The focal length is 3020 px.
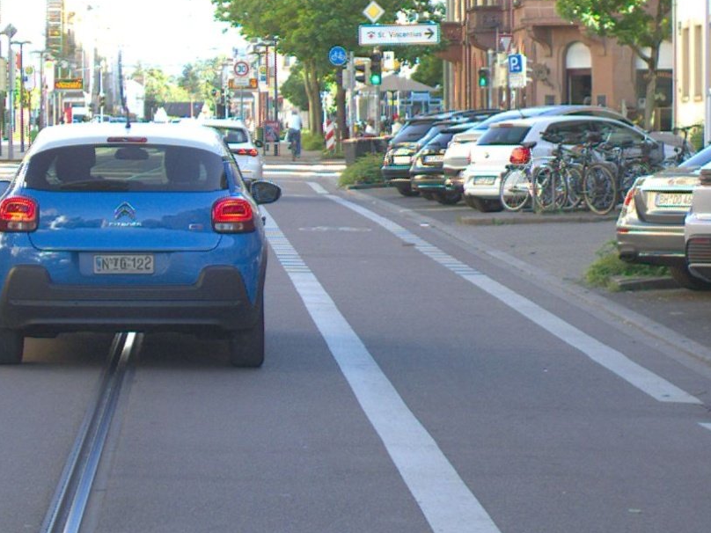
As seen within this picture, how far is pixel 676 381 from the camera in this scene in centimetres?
1836

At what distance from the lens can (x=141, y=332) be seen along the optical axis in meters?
17.5

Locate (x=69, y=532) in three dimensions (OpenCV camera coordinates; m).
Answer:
(-1.04, 0.96, 11.00)

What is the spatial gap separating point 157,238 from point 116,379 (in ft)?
2.76

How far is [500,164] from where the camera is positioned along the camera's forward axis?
149ft

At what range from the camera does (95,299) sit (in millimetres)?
17319

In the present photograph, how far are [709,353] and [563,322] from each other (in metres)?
2.58

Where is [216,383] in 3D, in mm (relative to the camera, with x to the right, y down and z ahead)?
(-796, 664, 17236)

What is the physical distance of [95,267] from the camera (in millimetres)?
17337

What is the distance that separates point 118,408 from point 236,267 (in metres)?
1.90

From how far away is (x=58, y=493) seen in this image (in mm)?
12249

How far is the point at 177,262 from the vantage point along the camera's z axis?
1732 cm

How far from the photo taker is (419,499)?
1215 cm

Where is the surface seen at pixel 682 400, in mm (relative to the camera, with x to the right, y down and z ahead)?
(1843, 750, 17131)

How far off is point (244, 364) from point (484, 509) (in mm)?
6762

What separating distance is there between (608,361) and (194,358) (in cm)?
288

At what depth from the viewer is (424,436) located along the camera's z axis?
1467 centimetres
